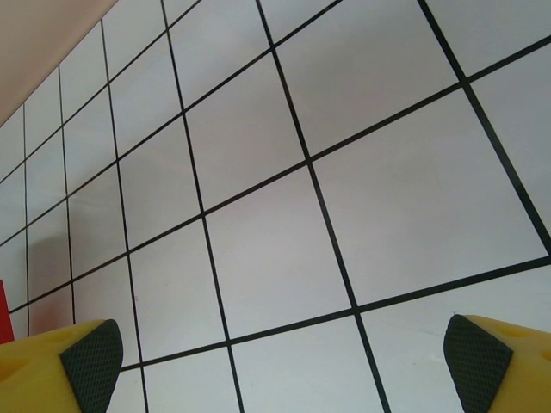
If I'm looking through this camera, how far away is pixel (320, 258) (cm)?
21.5cm.
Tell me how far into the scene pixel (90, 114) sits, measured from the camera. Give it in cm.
39.3cm.
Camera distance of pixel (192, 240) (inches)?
10.9in.
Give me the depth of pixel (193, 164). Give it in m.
0.290m.
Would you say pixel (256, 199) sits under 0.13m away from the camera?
No.
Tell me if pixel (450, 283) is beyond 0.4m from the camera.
No.
